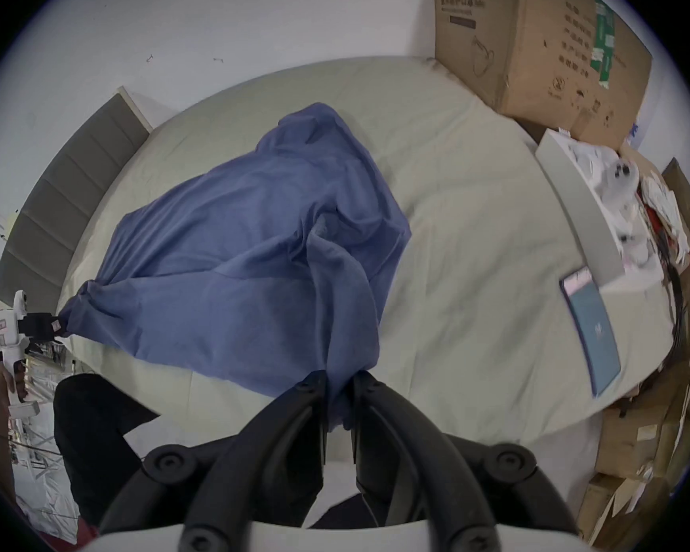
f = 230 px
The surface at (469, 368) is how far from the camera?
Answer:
around 17.9 centimeters
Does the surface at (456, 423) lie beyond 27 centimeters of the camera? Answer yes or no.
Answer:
no
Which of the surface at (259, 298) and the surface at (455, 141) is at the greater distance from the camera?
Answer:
the surface at (455, 141)
